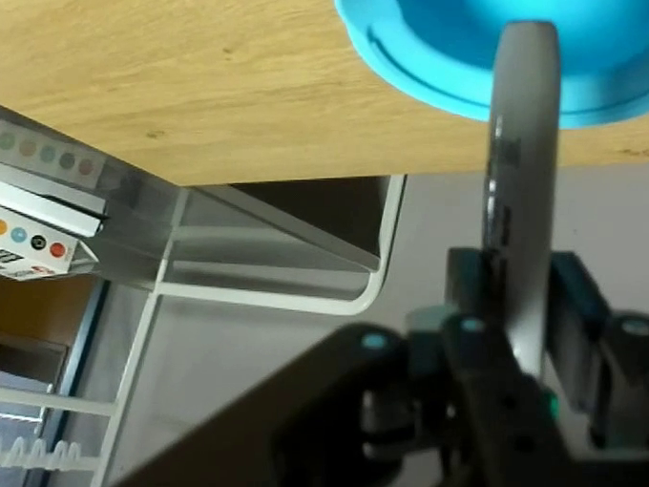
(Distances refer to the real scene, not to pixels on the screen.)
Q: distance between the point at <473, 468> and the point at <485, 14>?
17.4 centimeters
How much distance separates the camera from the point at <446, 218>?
90.7 centimeters
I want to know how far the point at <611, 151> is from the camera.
40.2 centimeters
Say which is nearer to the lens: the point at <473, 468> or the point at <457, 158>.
the point at <473, 468>
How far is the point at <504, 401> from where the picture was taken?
9.6 centimeters
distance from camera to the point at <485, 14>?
22.5 centimeters
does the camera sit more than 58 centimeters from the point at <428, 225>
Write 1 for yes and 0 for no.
1
